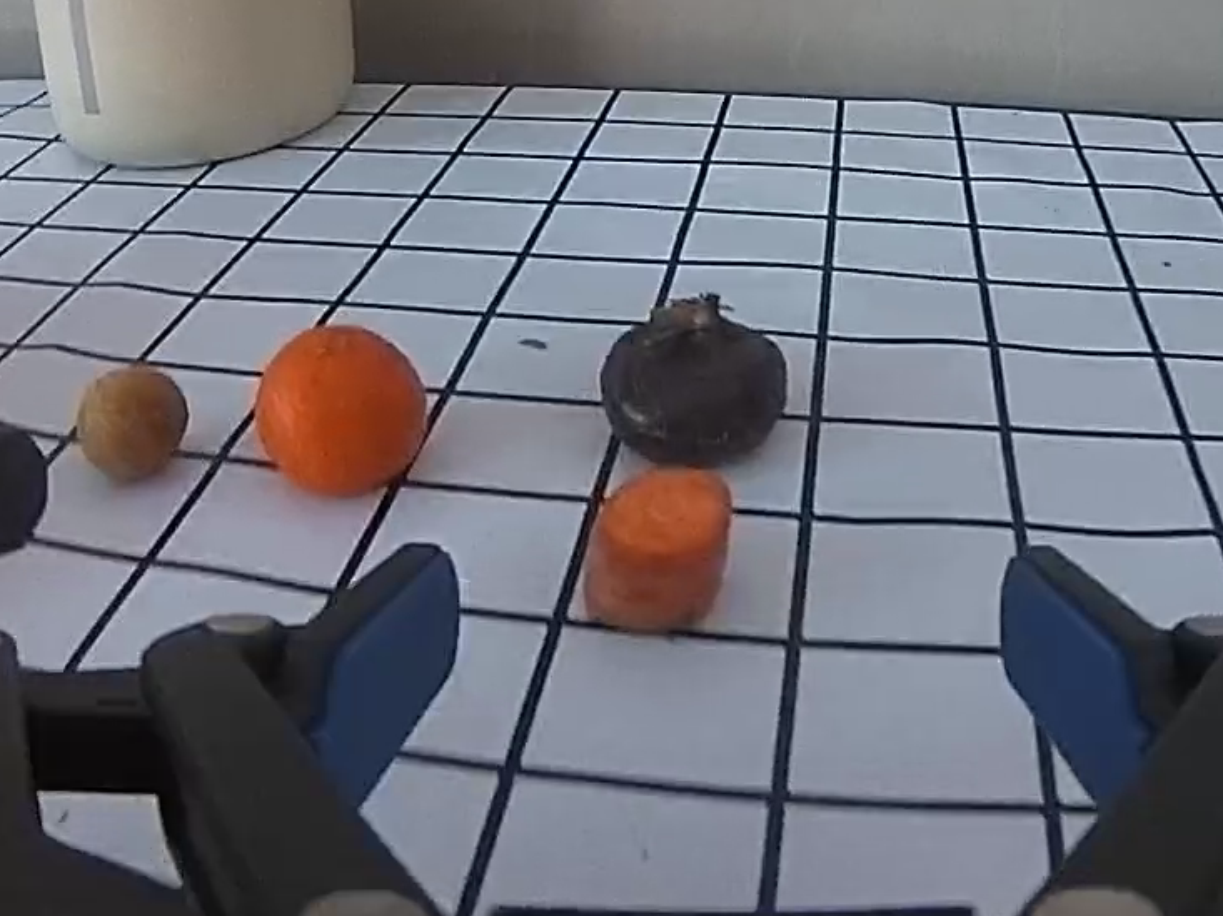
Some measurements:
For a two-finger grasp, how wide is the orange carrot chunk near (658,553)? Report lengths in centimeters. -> I'd say 2.6 centimeters.
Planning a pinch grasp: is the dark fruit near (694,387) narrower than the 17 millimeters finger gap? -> no
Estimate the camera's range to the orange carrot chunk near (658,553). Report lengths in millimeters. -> 233 millimeters from the camera.
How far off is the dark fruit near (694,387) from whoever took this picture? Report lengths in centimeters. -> The depth is 28.7 centimeters.
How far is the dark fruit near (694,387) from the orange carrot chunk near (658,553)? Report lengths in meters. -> Around 0.061 meters, point to point.
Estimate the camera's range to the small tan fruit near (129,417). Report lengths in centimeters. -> Its depth is about 27.1 centimeters.
